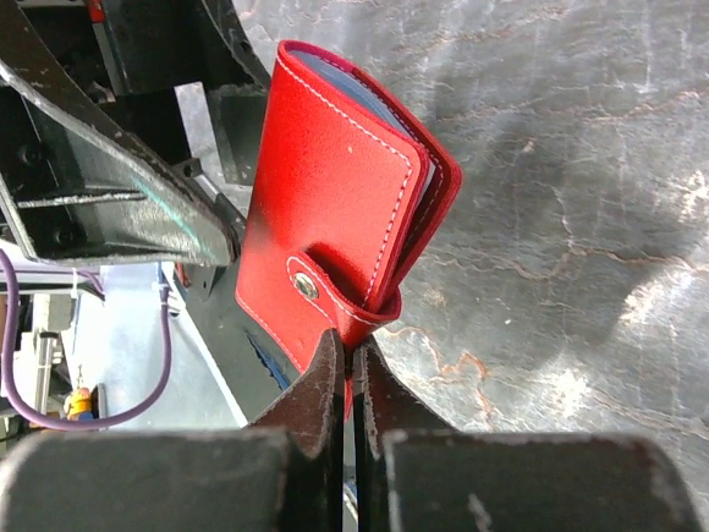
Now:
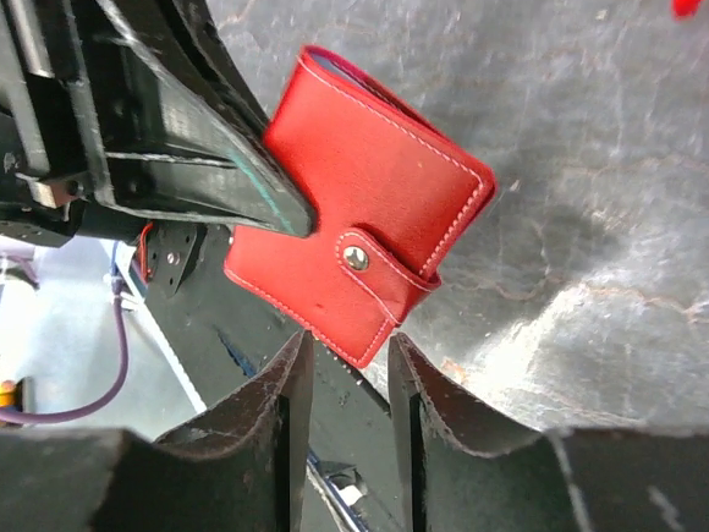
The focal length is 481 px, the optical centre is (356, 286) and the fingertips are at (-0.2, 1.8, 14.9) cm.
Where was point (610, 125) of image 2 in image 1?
[637, 56]
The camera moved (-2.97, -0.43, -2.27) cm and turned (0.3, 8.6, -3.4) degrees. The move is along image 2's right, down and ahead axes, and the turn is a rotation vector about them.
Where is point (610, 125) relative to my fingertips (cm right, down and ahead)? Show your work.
Match in image 1: (637, 56)
Lens distortion: small
Without the rotation = (637, 56) rotated by (-0.3, -8.6, 3.4) degrees = (559, 89)
Shift in x = 559 - 610 = -51 px
Pixels from centre = 559 - 356 = 203 px
Depth = (focal length * move right - pixels from centre * move ahead) / shift = (481 * (-2.97) - 203 * (-2.27)) / (-51) = (-1428.57 - (-460.81)) / (-51) = -967.76 / (-51) = 19.0 cm
Right of the camera ~ 10.2 cm
Down from the camera ~ -6.5 cm
From the fingertips = (right, down, depth) - fingertips = (10.2, -6.5, 19.0) - (-0.2, 1.8, 14.9) = (10.4, -8.3, 4.1) cm
Would closing now pinch that exact spot? no
